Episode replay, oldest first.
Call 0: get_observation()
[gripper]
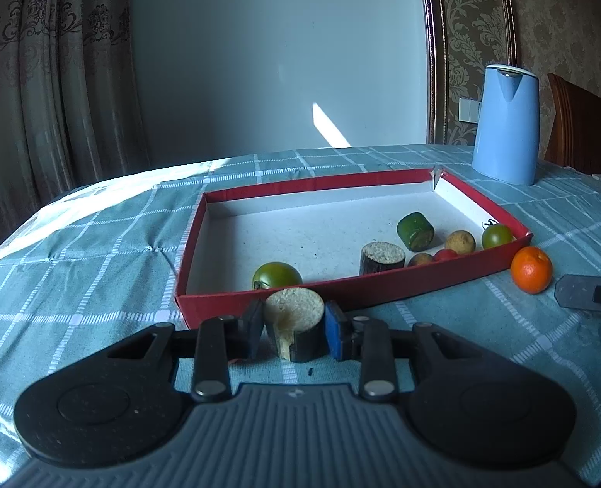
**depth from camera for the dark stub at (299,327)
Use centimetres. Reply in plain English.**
The dark stub at (299,327) sits about 14.6 cm away.

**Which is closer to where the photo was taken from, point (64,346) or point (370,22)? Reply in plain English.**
Point (64,346).

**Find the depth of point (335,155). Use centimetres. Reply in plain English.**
The camera is 56.8 cm from point (335,155).

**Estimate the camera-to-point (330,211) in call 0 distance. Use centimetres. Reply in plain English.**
I'd say 32.5 cm.

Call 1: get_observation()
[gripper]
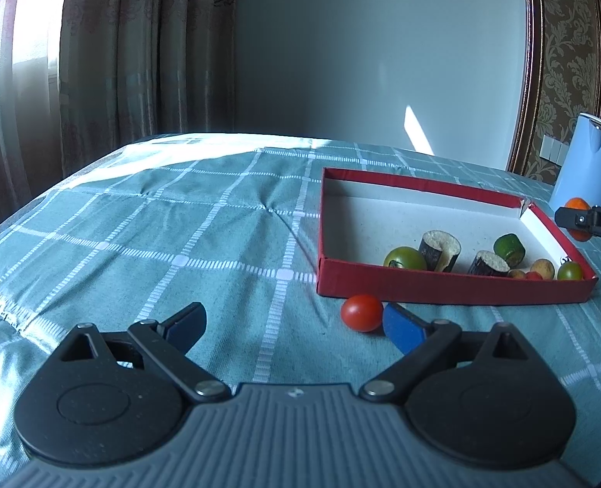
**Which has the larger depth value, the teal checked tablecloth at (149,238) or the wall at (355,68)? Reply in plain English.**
The wall.

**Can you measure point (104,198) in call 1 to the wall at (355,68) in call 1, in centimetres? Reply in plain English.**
Looks like 100.7 cm.

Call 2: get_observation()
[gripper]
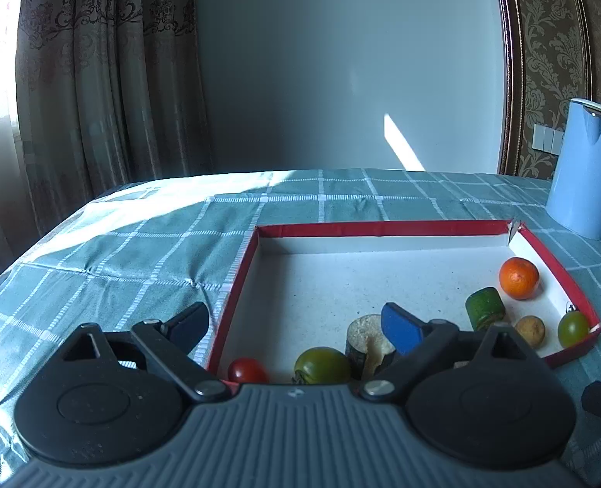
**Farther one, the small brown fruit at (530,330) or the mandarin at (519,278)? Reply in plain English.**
The farther one is the mandarin.

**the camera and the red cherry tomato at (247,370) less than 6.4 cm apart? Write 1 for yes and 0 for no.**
0

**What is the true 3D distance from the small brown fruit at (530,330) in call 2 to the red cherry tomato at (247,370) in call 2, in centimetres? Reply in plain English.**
Just about 20.5 cm.

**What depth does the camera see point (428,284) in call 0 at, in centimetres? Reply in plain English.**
Its depth is about 19.6 cm.

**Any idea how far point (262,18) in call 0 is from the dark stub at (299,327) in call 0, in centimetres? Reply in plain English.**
Somewhere around 114.0 cm.

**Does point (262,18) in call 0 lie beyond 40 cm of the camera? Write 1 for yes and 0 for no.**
1

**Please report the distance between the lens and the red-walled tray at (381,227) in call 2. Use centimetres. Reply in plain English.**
Estimated at 29.3 cm.

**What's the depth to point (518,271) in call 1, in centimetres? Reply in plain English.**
19.6 cm or so.

